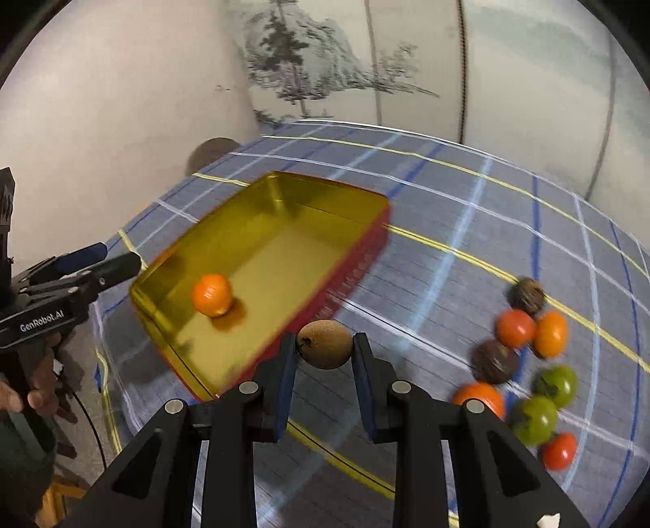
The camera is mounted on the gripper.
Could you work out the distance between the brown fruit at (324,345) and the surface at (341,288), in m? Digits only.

0.094

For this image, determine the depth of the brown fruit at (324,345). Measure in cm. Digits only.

10.7

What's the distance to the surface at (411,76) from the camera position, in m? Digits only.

0.680

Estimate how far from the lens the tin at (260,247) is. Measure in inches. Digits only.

11.1

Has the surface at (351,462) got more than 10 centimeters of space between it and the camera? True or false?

True.

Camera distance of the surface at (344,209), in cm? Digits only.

28.1

